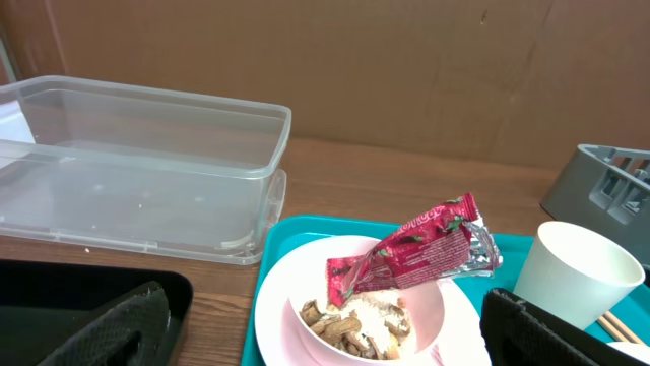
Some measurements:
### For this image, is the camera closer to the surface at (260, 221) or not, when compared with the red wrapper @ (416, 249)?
No.

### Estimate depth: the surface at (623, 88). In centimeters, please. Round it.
About 57 cm.

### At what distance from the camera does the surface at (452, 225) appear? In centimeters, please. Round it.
About 23 cm.

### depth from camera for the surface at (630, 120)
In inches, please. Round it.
About 23 in.

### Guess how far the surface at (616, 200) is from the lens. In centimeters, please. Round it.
About 40 cm.

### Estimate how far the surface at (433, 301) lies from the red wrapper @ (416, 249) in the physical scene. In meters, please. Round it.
About 0.05 m.

